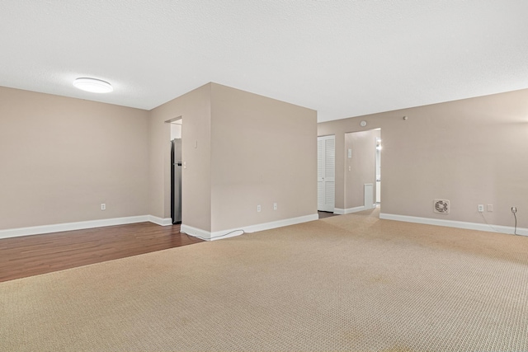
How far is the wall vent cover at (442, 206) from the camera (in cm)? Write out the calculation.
Endpoints: (433, 206), (450, 206)
Real size ≈ 33.1 cm
Size in pixels = 450 - 433 = 17 px
Focal length ≈ 260 px
Distance = focal length · real size / size in pixels = 260 · 33.1 / 17 = 506.2 cm
